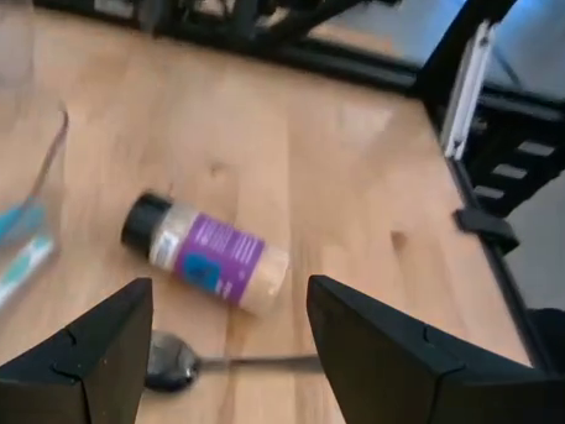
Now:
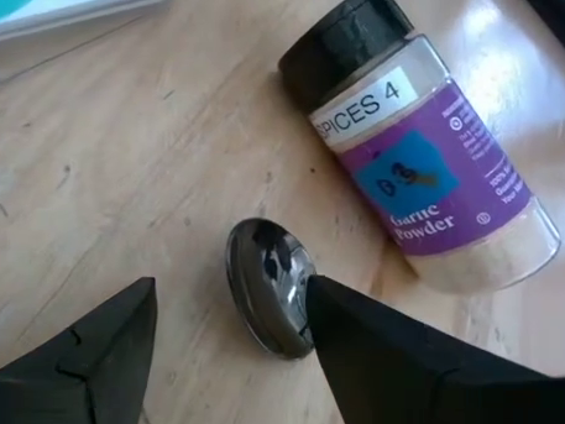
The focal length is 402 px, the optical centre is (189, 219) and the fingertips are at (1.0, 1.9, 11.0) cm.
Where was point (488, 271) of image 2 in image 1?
[268, 292]
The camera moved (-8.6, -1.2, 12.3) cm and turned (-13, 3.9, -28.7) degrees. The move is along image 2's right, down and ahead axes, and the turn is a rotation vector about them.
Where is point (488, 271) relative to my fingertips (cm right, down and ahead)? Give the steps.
Match in image 1: (268, 292)
Lens distortion: small
Corrected for the turn = (268, 292) rotated by (13, -3.9, 28.7) degrees = (218, 225)
Parallax in x = 218 - 488 = -270 px
Pixels from centre = 218 - 189 = 29 px
Depth = (focal length · move right - pixels from centre · move ahead) / parallax = (402 · (-8.6) - 29 · 12.3) / (-270) = (-3457.2 - 356.7) / (-270) = -3813.9 / (-270) = 14.1 cm
Right of the camera = (x - centre x) · depth / focal length = (488 - 189) · 14.1 / 402 = 10.5 cm
Down from the camera = (y - centre y) · depth / focal length = (271 - 219) · 14.1 / 402 = 1.8 cm
Offset = (right, down, depth) - fingertips = (10.5, 1.8, 14.1) - (1.0, 1.9, 11.0) = (9.5, -0.1, 3.1) cm
Between the fingers? no
